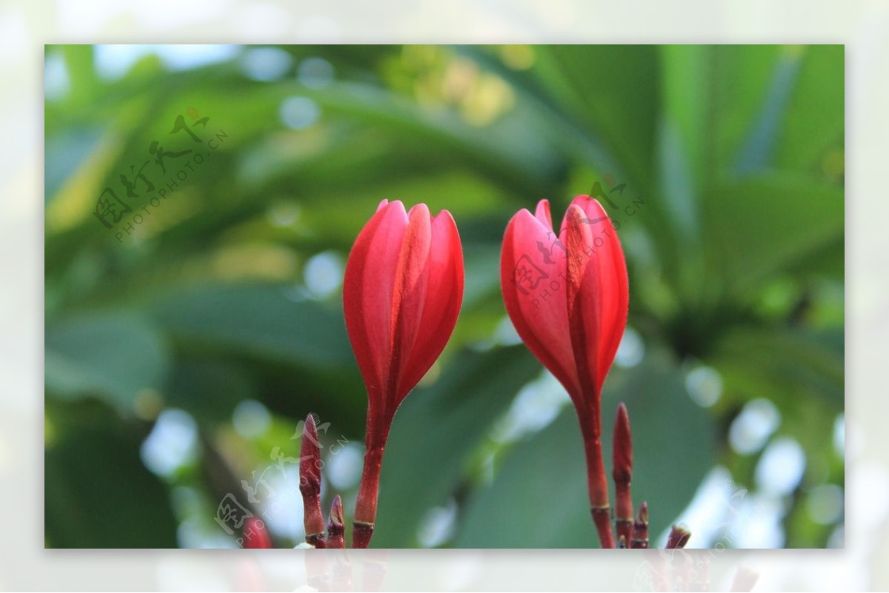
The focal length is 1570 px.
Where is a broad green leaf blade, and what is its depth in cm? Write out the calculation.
Position in the image: (444, 437)
Endpoints: (373, 544), (520, 346)
Size in pixels = √((520 - 373)² + (544 - 346)²) = 247 px
True size ≈ 9.0 cm
Depth = focal length · true size / size in pixels = 1570 · 9.0 / 247 = 57.2 cm
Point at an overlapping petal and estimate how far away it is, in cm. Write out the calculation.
Position in the image: (401, 298)
Endpoints: (382, 415), (418, 204)
Size in pixels = √((418 - 382)² + (415 - 204)²) = 214 px
True size ≈ 3.9 cm
Depth = focal length · true size / size in pixels = 1570 · 3.9 / 214 = 28.6 cm
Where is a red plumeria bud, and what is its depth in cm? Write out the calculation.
Position in the image: (570, 312)
Endpoints: (546, 200), (610, 547)
Size in pixels = √((610 - 546)² + (547 - 200)²) = 353 px
True size ≈ 6.5 cm
Depth = focal length · true size / size in pixels = 1570 · 6.5 / 353 = 28.9 cm
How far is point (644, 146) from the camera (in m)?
0.581
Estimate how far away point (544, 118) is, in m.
0.602
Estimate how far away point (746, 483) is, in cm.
56.0
